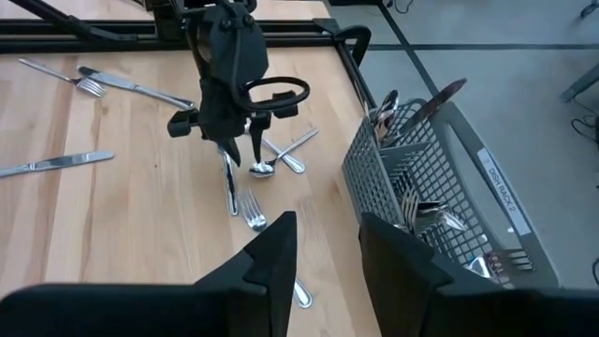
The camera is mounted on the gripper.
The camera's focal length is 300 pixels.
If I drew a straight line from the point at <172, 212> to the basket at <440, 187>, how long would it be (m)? 0.388
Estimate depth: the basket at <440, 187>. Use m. 0.408
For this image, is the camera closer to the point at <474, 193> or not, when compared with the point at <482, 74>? Yes
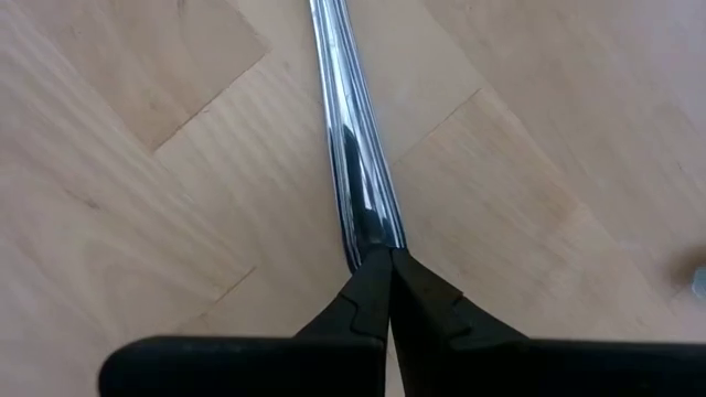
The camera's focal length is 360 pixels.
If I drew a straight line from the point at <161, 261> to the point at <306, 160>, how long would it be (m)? 0.049
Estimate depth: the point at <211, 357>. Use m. 0.034
